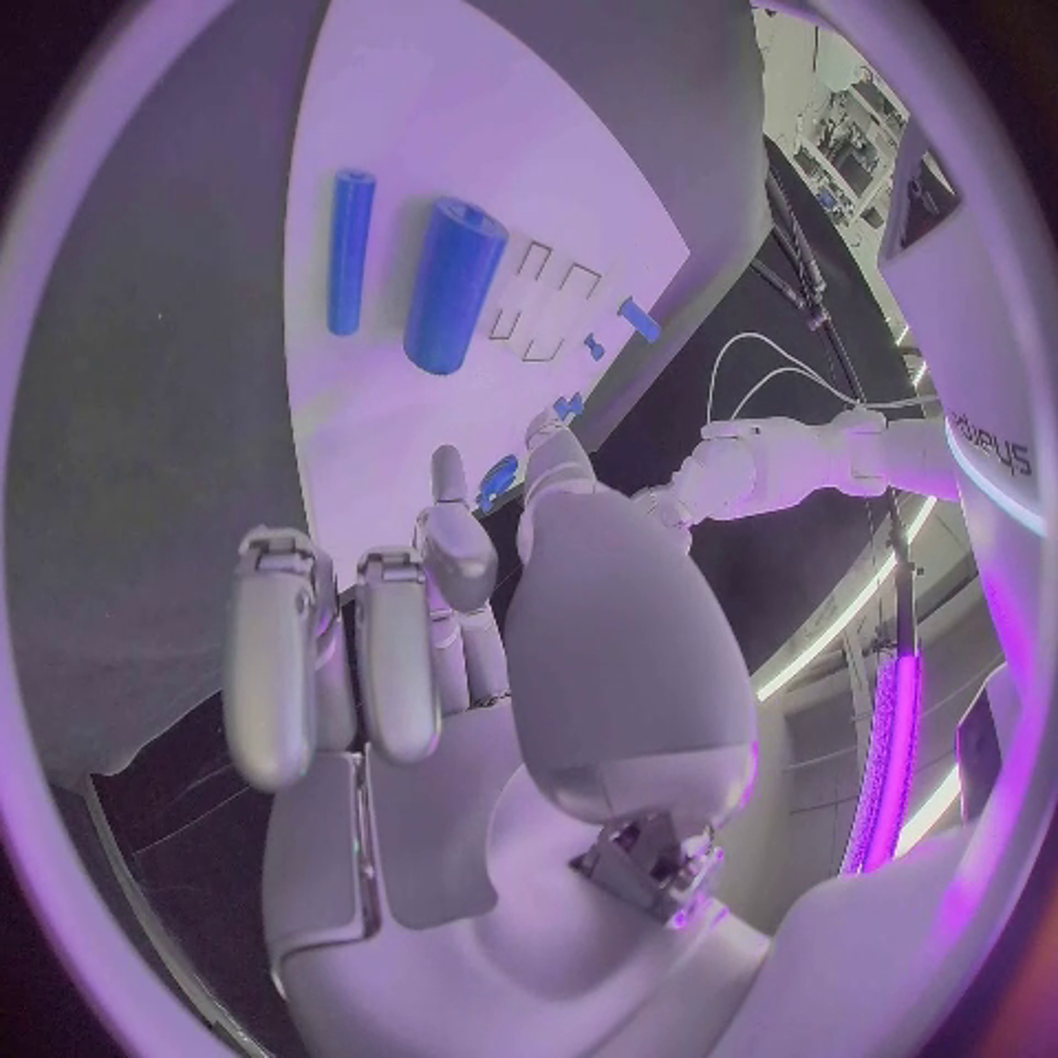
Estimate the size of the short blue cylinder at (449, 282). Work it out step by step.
Physical span ≈ 6.1 cm
Edges: (422, 367), (475, 206)
Span in pixels = √((475 − 422)² + (367 − 206)²) = 169 px
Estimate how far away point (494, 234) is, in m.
0.090
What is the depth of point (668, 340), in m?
0.482
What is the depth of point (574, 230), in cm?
14.6
